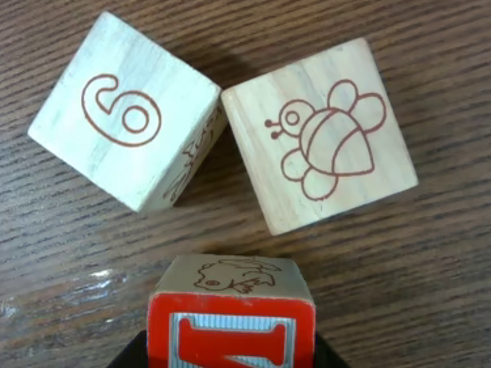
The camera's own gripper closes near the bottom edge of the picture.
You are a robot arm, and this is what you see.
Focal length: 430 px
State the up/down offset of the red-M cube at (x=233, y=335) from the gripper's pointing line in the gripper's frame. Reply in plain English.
According to the wrist camera, the red-M cube at (x=233, y=335) sits relative to the claw's center line at 1.6 centimetres up.
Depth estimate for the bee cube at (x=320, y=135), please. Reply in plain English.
As far as I can tell, the bee cube at (x=320, y=135) is 8.1 centimetres from the camera.
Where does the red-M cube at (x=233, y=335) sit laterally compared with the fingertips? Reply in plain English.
To be in line with the red-M cube at (x=233, y=335), the fingertips should slide 0.1 centimetres to the right.
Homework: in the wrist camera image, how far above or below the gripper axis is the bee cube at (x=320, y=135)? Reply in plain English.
From the hand camera's perspective, the bee cube at (x=320, y=135) is offset from the gripper centerline by 4.8 centimetres up.
